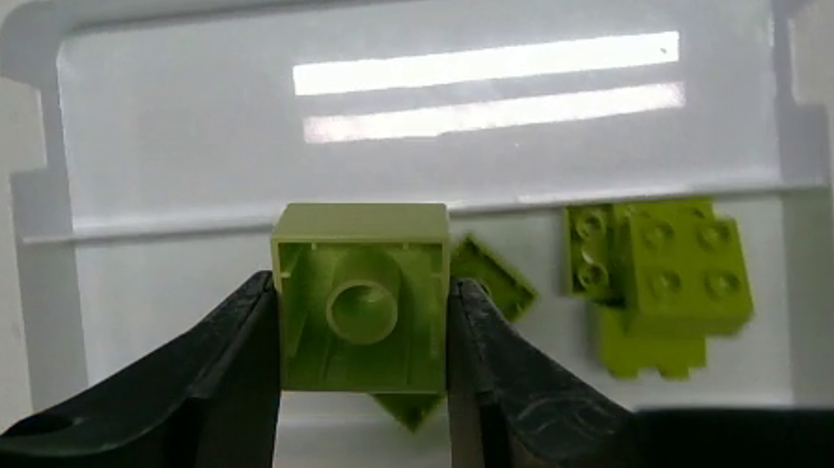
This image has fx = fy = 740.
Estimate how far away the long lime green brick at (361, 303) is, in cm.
15.5
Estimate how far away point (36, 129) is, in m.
0.282
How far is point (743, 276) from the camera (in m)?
0.208
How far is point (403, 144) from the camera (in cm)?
26.3
